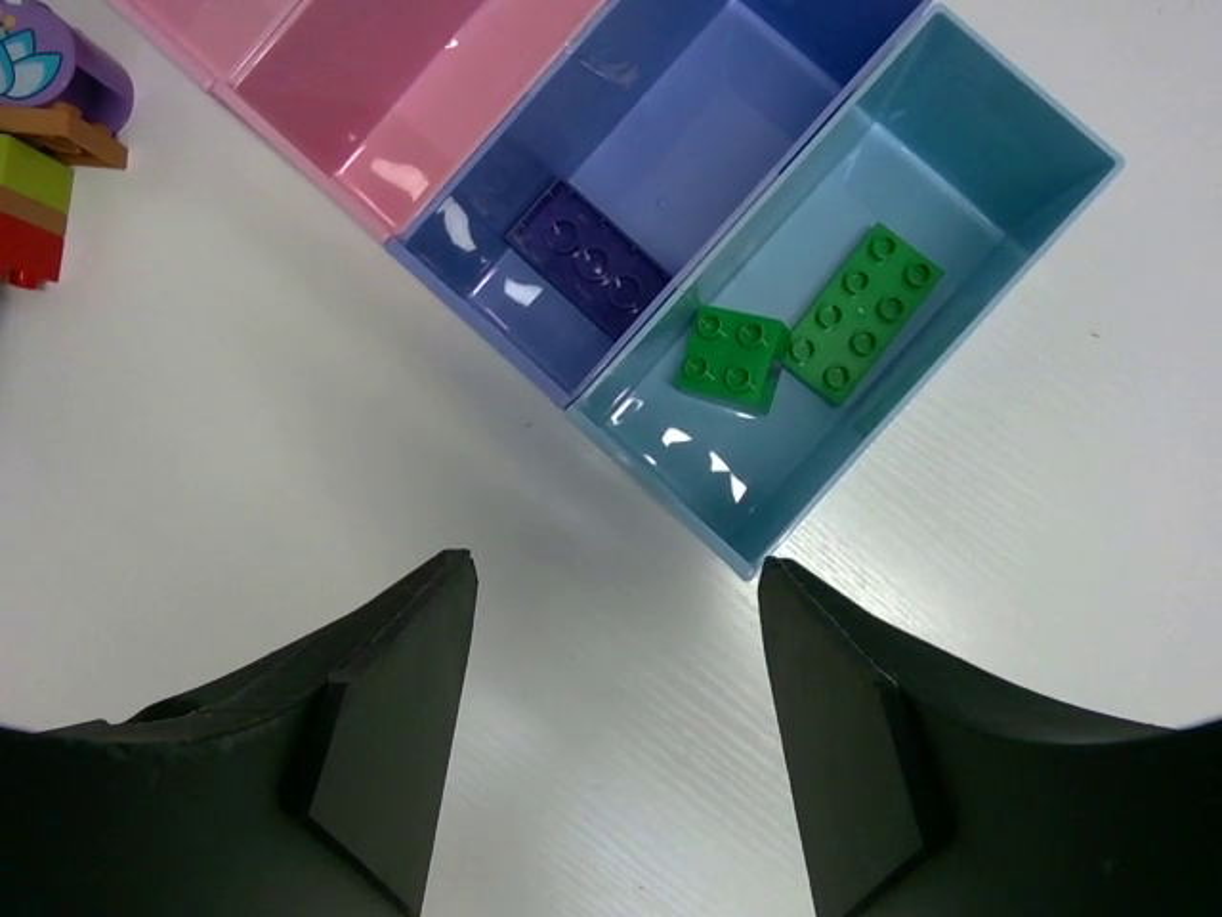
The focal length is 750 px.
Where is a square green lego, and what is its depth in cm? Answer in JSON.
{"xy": [732, 356], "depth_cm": 26.7}
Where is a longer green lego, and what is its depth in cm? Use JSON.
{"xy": [863, 316], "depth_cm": 27.7}
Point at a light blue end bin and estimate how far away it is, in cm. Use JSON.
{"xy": [993, 172], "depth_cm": 26.0}
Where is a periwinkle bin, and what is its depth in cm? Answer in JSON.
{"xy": [707, 134], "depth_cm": 29.1}
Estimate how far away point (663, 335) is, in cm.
25.6
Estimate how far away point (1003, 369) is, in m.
0.288
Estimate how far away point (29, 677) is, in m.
0.305
